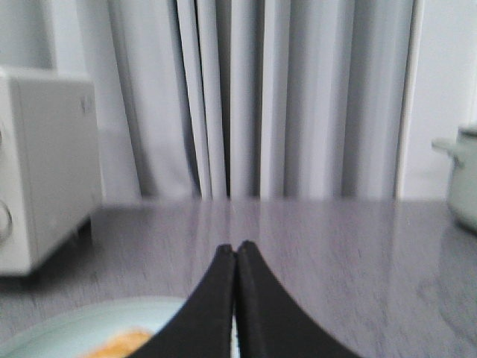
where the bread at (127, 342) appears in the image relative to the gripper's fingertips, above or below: Below.
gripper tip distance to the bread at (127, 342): 19 cm.
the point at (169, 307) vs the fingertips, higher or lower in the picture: Lower.
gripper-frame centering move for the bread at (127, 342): Left 8 cm, down 14 cm.
